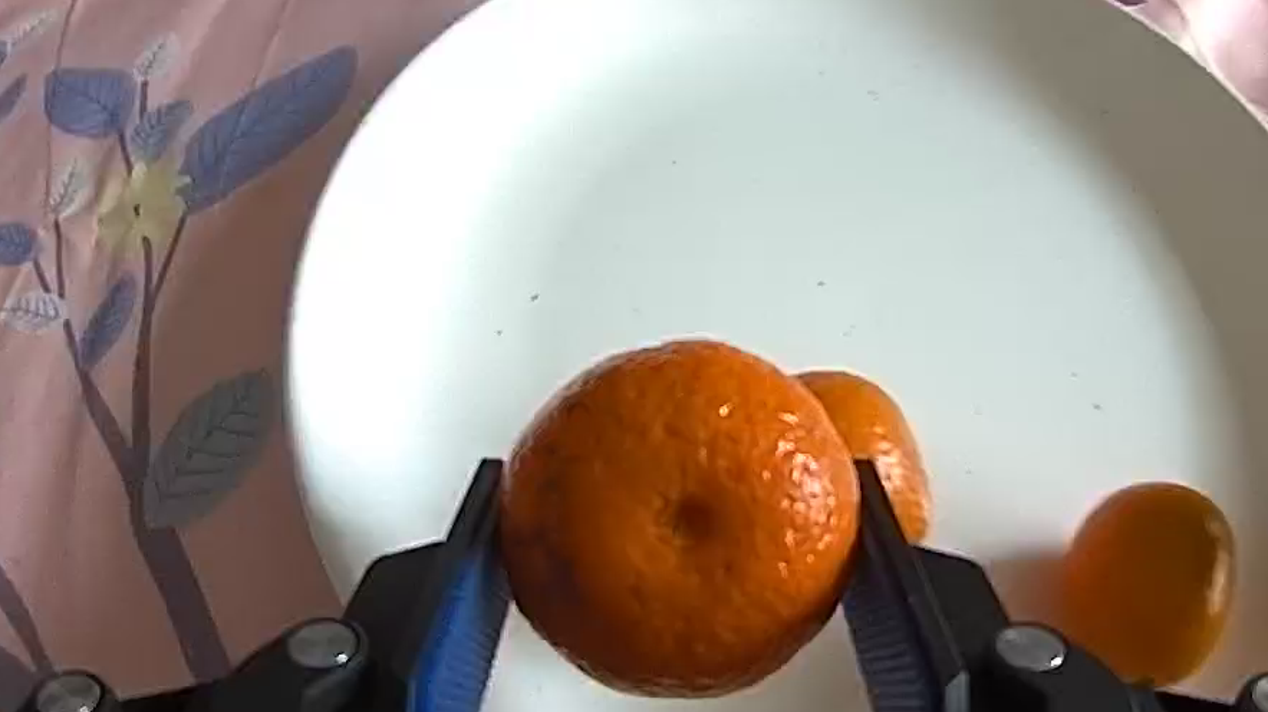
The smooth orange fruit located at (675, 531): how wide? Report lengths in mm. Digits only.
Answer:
42
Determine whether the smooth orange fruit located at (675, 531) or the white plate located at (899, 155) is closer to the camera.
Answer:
smooth orange fruit
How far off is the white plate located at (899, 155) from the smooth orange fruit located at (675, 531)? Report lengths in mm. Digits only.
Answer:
165
